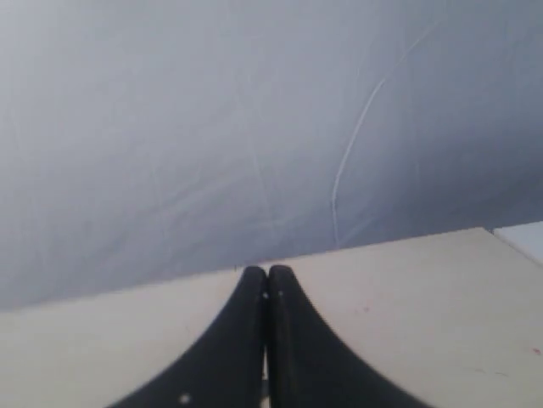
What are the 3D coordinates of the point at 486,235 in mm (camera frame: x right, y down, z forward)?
(368, 83, 719)

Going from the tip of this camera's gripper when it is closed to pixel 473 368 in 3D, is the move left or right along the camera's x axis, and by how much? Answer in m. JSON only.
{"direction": "right", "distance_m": 0.209}

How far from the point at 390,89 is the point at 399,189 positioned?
0.211m

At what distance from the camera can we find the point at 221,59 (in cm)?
82.2

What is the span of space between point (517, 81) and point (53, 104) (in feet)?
3.037

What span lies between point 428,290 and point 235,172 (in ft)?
1.472

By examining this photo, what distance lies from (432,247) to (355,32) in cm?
43.1

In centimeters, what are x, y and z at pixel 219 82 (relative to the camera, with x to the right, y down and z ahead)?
(-10.1, -20.9, 83.2)

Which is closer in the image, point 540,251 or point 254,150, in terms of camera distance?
point 540,251

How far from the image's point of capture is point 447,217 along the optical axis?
2.988 feet

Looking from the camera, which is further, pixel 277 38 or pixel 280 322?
pixel 277 38

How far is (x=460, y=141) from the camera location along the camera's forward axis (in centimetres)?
87.4

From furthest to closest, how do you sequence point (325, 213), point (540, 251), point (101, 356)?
1. point (325, 213)
2. point (540, 251)
3. point (101, 356)

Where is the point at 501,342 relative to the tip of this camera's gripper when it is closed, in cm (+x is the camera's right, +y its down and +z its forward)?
(25.3, 13.8, 34.2)

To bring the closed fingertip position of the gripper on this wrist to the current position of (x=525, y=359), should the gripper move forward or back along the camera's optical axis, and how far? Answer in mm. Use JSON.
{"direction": "forward", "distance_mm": 314}

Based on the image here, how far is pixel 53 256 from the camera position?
2.954 feet

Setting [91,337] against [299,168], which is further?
[299,168]

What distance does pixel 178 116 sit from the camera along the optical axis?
845 millimetres

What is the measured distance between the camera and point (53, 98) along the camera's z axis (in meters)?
0.829

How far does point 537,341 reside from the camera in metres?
0.456

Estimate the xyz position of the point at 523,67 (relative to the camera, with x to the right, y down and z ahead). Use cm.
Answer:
(50.4, -23.9, 84.3)

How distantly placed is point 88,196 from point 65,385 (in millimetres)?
442

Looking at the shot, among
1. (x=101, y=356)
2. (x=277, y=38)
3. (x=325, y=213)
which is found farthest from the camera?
(x=325, y=213)

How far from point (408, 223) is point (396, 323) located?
42.5 centimetres

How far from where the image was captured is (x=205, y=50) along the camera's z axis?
0.817 m

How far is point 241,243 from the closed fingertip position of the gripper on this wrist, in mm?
802

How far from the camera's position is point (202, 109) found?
84.4cm
